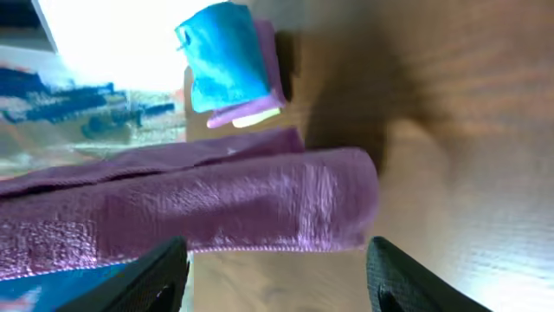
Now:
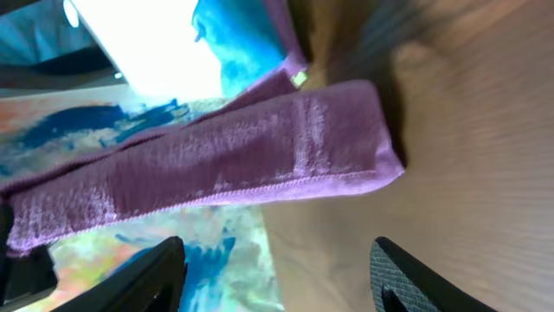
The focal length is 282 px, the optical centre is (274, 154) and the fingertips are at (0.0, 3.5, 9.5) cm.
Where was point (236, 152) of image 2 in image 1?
[241, 207]
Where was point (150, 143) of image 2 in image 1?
[147, 179]
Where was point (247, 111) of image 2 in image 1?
[256, 165]
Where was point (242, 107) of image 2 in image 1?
[250, 159]
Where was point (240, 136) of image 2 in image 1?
[248, 191]
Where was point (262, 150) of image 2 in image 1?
[267, 210]
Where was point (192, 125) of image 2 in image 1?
[197, 167]
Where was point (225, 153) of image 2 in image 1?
[229, 206]
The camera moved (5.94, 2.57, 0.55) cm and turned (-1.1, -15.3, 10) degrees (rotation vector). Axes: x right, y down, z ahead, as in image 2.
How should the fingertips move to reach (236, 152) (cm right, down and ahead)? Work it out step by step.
In image 1: (241, 207)
Lens distortion: small
Without the rotation = (241, 207) rotated by (1.1, 15.3, -10) degrees = (326, 200)
Disparity in x = 326 − 236 = 90 px
Pixels from centre = 326 − 274 = 52 px
Depth = (focal length × move right − pixels from centre × move ahead) ÷ disparity = (282 × 5.94 − 52 × 0.55) ÷ 90 = (1675.08 − 28.6) ÷ 90 = 1646.48 ÷ 90 = 18.3 cm
Right of the camera = (x − centre x) × depth ÷ focal length = (236 − 274) × 18.3 ÷ 282 = -2.5 cm
Down from the camera = (y − centre y) × depth ÷ focal length = (152 − 154) × 18.3 ÷ 282 = -0.1 cm
Offset = (right, down, depth) − fingertips = (-2.5, -0.1, 18.3) − (0.0, 3.5, 9.5) = (-2.5, -3.6, 8.8) cm
Is that point where the fingertips would close? no
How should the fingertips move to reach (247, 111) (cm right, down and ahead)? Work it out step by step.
In image 1: (256, 165)
Lens distortion: small
Without the rotation = (256, 165) rotated by (1.1, 15.3, -10) degrees = (334, 156)
Disparity in x = 334 − 247 = 87 px
Pixels from centre = 334 − 274 = 60 px
Depth = (focal length × move right − pixels from centre × move ahead) ÷ disparity = (282 × 5.94 − 60 × 0.55) ÷ 87 = (1675.08 − 33) ÷ 87 = 1642.08 ÷ 87 = 18.9 cm
Right of the camera = (x − centre x) × depth ÷ focal length = (247 − 274) × 18.9 ÷ 282 = -1.8 cm
Down from the camera = (y − centre y) × depth ÷ focal length = (111 − 154) × 18.9 ÷ 282 = -2.9 cm
Offset = (right, down, depth) − fingertips = (-1.8, -2.9, 18.9) − (0.0, 3.5, 9.5) = (-1.8, -6.4, 9.4) cm
Is that point where the fingertips would close? no
